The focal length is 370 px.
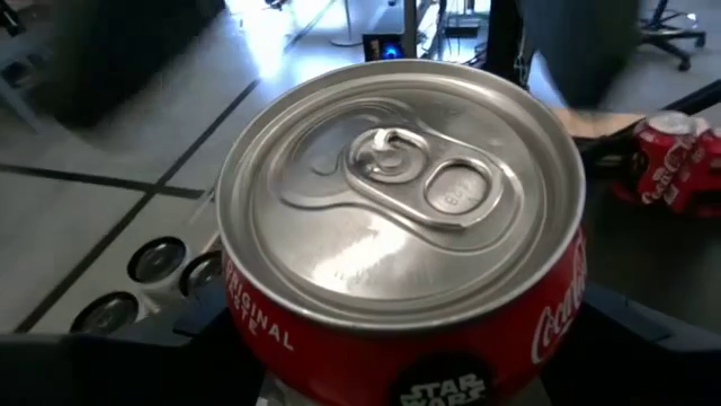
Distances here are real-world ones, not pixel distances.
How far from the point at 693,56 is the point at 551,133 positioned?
3.320 metres

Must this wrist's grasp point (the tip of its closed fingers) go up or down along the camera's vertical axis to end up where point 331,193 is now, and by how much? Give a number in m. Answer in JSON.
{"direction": "up", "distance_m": 0.022}

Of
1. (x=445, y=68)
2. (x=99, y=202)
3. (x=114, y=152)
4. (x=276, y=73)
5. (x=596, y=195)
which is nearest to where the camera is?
(x=445, y=68)

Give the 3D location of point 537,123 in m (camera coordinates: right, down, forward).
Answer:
(0.035, -0.017, 0.072)

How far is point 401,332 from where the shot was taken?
0.055 m

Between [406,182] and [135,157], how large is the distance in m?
2.652

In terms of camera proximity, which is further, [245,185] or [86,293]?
[86,293]

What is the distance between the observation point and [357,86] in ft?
0.271

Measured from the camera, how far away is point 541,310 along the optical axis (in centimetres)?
6.1

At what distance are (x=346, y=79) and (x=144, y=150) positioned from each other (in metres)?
2.655

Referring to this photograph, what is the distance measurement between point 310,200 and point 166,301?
32.2 centimetres

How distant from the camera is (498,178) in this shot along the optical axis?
0.066 meters

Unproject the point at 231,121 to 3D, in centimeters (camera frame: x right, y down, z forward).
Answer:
(-89.1, -58.7, 245.9)

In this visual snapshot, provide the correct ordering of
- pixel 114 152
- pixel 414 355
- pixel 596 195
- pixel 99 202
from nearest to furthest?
pixel 414 355
pixel 596 195
pixel 99 202
pixel 114 152

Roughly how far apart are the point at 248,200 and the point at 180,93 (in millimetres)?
3265

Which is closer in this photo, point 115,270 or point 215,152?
point 115,270

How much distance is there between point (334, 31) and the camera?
335.1 centimetres

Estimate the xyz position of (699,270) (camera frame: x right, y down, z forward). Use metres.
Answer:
(0.427, 0.078, 0.459)

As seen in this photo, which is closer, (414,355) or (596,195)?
(414,355)

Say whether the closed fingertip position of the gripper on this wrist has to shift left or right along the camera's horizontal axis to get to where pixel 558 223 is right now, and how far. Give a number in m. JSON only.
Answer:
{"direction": "right", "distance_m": 0.023}

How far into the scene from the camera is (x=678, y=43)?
8.174ft

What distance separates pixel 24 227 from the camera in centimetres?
192.1

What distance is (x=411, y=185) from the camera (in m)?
0.067

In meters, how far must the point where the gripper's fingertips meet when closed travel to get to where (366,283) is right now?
0.052

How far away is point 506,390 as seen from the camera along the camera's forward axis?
0.061m

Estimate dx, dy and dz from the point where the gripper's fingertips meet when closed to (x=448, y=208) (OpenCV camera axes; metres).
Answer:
(0.005, -0.019, -0.046)

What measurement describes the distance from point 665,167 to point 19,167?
10.632 ft
